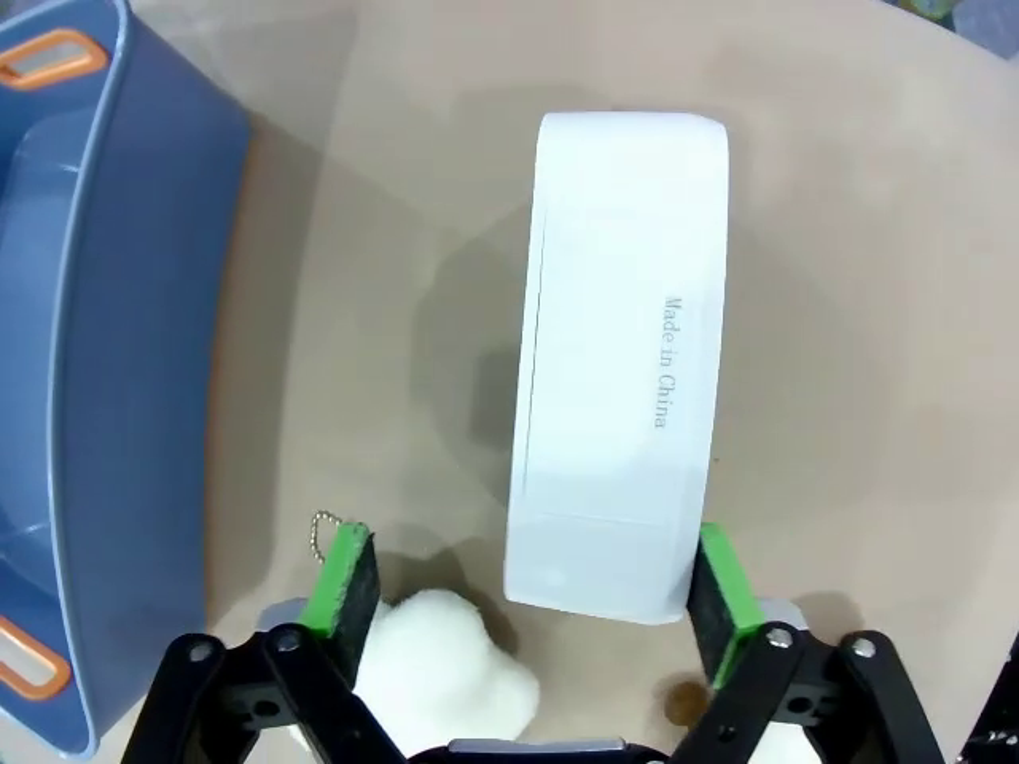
width of the clock @ (x=623, y=349) (centimetres)? -> 4.6 cm.
